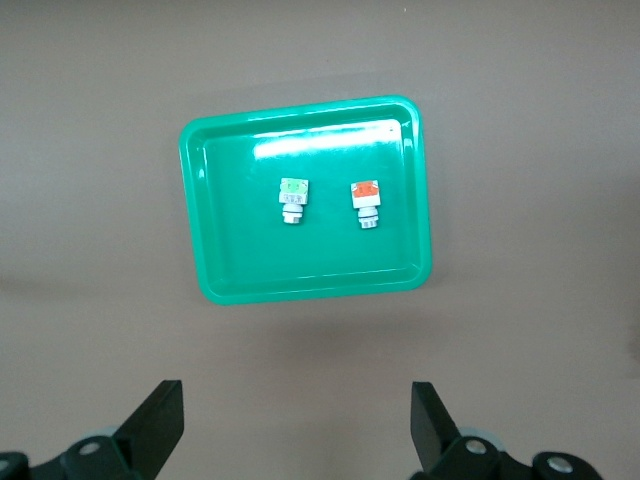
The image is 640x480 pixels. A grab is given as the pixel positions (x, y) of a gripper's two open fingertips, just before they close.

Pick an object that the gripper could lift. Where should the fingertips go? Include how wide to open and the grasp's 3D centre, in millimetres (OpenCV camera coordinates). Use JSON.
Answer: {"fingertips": [[345, 205], [385, 203]], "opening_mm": 56, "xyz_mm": [59, -56, 545]}

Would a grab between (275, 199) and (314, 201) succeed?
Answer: Yes

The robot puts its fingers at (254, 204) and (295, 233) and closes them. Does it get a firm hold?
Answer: No

